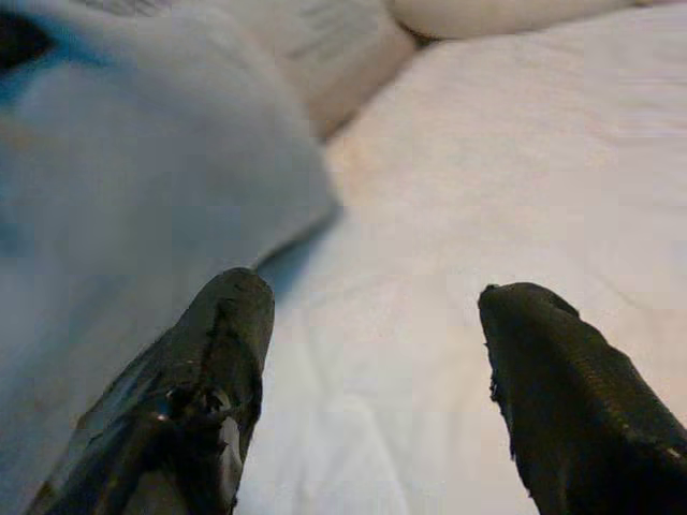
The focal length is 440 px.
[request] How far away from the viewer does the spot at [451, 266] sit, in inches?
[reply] 14.1in.
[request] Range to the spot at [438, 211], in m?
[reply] 0.435m.
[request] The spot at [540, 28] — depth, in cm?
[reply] 94.6cm.
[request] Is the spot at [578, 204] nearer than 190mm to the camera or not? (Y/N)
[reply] N.
